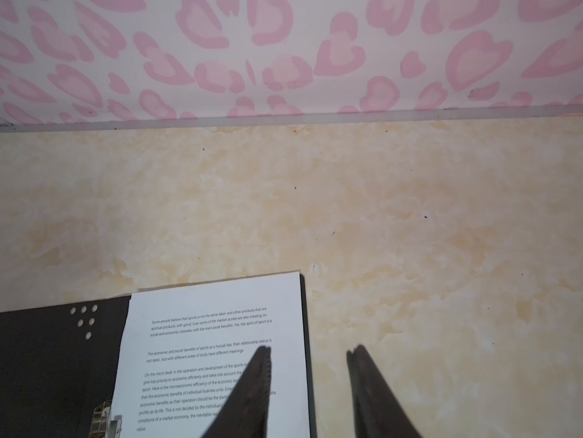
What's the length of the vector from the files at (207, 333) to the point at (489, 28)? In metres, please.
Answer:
0.466 m
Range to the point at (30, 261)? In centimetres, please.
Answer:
37.5 cm
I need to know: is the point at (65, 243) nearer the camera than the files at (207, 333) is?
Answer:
no
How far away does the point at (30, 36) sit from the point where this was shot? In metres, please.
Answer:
0.370 m
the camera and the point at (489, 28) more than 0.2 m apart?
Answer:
yes
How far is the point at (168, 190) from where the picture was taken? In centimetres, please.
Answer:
38.1 cm
